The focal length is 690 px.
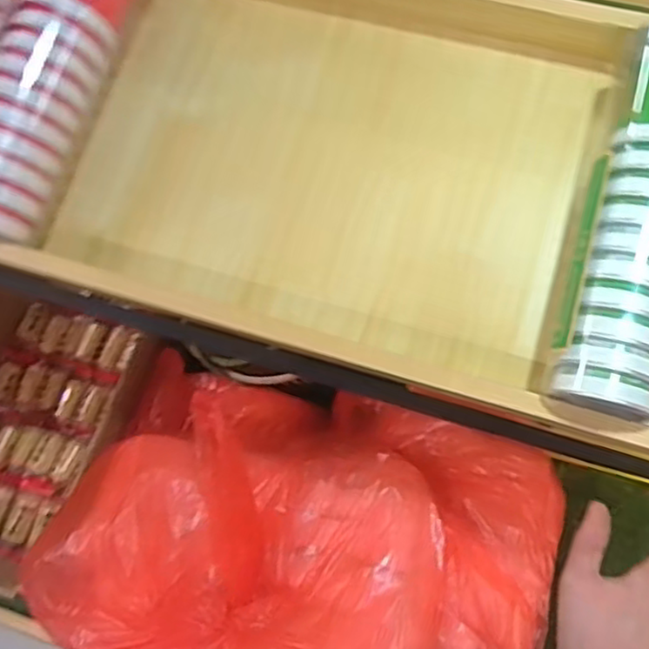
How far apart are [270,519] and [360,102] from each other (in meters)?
0.40

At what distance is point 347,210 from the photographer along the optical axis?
1.933 feet

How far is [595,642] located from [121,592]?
18.08 inches

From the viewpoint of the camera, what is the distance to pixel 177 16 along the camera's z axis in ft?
2.20

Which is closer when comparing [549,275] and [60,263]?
[549,275]

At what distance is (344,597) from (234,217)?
1.134ft

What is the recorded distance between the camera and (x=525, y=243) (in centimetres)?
54.4

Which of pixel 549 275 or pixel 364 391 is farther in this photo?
pixel 364 391

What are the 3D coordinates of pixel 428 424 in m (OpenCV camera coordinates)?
(0.115, 0.108, 0.740)

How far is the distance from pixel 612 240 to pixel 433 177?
0.566 ft

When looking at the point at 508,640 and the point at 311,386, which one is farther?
the point at 311,386

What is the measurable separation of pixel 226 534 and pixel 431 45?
0.49 m

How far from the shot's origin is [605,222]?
458 millimetres

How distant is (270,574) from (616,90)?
53.2 cm

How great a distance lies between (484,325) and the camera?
53.5cm

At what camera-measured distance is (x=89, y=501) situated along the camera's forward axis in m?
0.74

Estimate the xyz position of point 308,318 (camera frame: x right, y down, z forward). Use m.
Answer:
(-0.009, -0.005, 0.569)

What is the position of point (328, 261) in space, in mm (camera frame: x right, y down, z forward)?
(7, -52, 579)

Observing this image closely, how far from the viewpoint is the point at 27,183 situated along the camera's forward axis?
62.3cm

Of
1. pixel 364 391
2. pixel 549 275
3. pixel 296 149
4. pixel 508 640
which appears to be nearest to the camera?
pixel 549 275

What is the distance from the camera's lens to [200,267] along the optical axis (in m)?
0.60

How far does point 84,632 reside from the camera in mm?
705

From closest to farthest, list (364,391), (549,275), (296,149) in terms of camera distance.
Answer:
(549,275) → (296,149) → (364,391)
